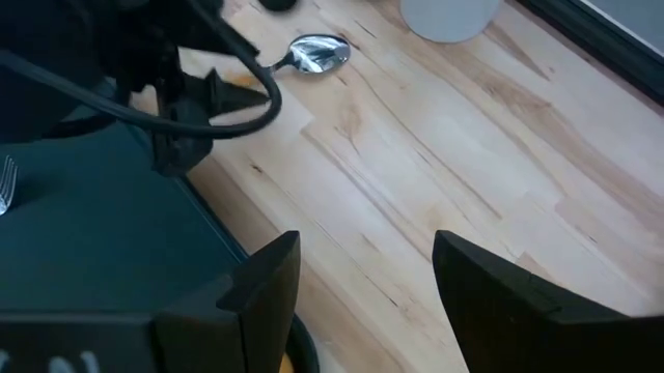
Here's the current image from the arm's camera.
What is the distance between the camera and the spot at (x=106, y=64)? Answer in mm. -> About 196 mm.
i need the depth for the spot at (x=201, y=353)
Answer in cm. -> About 4.5 cm.
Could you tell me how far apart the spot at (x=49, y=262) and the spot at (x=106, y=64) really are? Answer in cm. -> About 22.2 cm.
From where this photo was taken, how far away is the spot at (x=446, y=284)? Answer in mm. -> About 94 mm.
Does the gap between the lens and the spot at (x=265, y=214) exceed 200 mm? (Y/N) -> Y.
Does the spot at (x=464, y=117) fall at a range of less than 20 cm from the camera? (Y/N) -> N.
